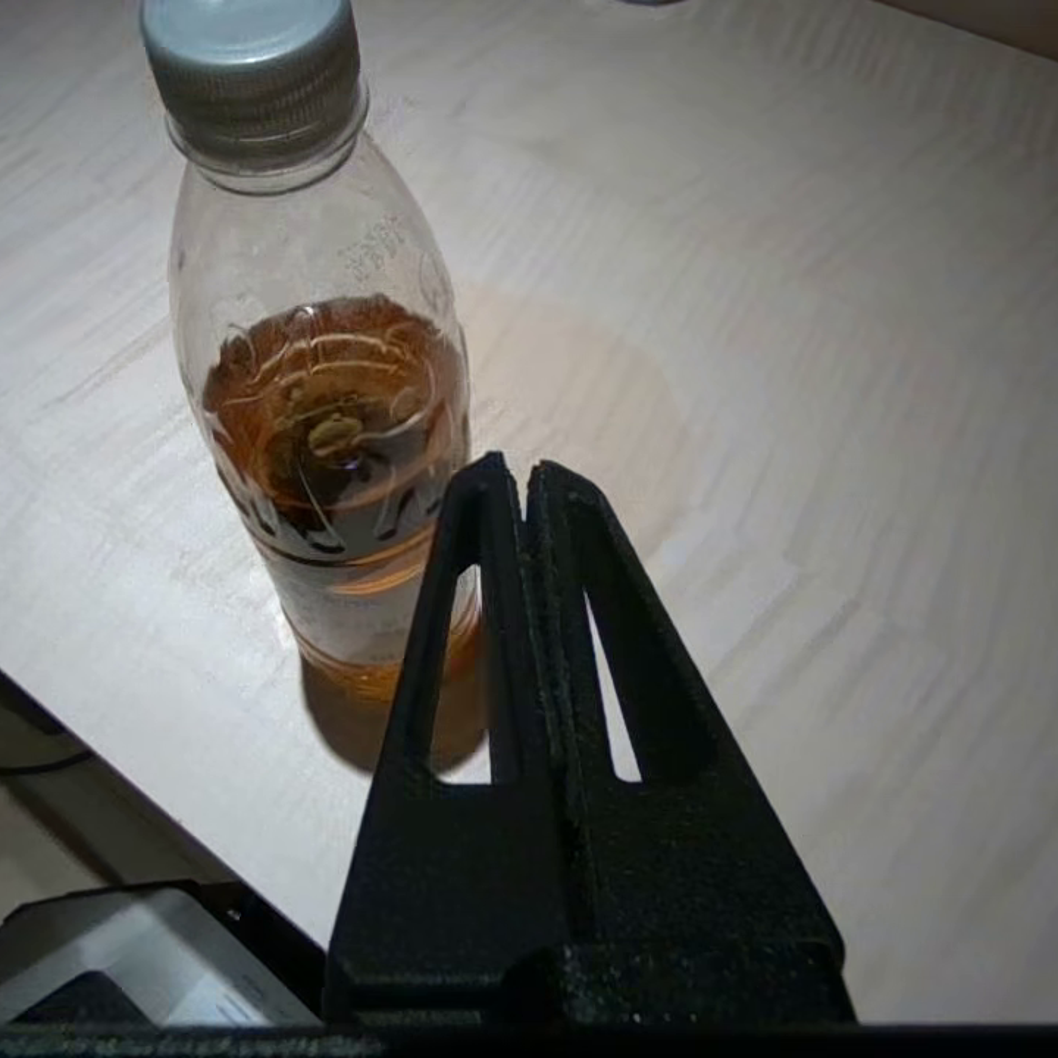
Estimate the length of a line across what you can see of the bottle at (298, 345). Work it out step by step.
Real size ≈ 6.2 cm
Opposite edges: (178, 364), (457, 321)
Size in pixels = √((457 - 178)² + (364 - 321)²) = 282 px
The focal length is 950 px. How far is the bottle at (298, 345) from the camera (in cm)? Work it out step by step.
Depth = focal length · real size / size in pixels = 950 · 6.2 / 282 = 20.9 cm
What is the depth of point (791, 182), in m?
0.435
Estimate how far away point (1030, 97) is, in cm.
44.9
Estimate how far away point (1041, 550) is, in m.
0.338
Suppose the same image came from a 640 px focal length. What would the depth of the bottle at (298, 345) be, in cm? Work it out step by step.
Depth = focal length · real size / size in pixels = 640 · 6.2 / 282 = 14.1 cm
